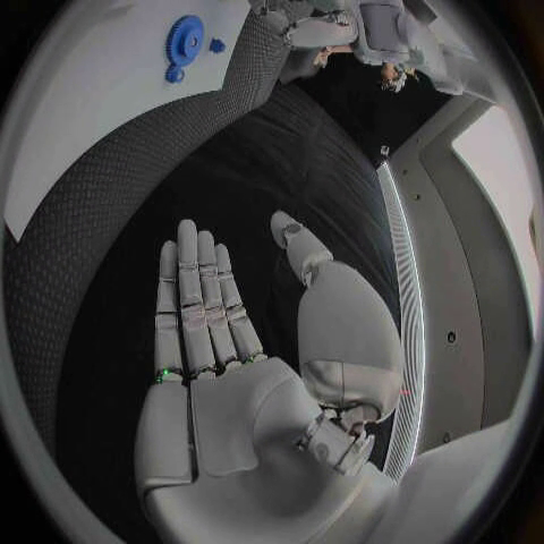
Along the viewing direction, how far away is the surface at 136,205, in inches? Looks like 7.9 in.
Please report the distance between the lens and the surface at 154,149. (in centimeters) 17.9 cm or so.
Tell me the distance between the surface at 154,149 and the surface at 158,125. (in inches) Around 1.3 in.
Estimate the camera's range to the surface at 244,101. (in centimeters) Depth: 36.2 cm.
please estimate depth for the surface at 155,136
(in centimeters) 16.5 cm from the camera.
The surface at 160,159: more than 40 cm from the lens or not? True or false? False
